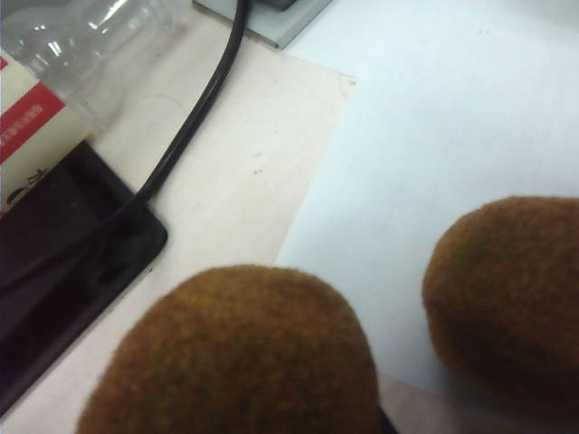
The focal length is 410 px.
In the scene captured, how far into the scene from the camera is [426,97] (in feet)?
0.613

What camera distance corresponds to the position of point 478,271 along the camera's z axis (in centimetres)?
10.3

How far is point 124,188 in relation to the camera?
0.698 feet

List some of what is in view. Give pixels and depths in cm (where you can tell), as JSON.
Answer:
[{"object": "fuzzy brown kiwi", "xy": [235, 357], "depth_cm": 7.1}, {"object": "cable", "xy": [194, 118]}]

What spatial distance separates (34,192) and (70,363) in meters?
0.098

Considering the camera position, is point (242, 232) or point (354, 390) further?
point (242, 232)

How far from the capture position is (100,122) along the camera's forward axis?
0.239m

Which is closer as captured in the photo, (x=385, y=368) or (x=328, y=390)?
(x=328, y=390)

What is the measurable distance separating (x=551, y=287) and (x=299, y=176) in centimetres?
11.6

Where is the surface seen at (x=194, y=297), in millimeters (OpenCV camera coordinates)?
(-20, 16, 81)

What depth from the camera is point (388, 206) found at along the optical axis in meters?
0.170

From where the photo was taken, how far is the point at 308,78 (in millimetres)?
214

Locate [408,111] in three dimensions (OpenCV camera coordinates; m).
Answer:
(0.050, -0.048, 0.186)

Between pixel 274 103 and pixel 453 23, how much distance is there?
0.095 meters

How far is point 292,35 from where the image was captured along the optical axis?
231 millimetres

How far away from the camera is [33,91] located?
19.6 centimetres

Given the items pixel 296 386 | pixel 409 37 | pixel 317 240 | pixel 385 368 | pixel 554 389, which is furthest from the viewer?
pixel 409 37

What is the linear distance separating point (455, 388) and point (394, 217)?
6.5 cm
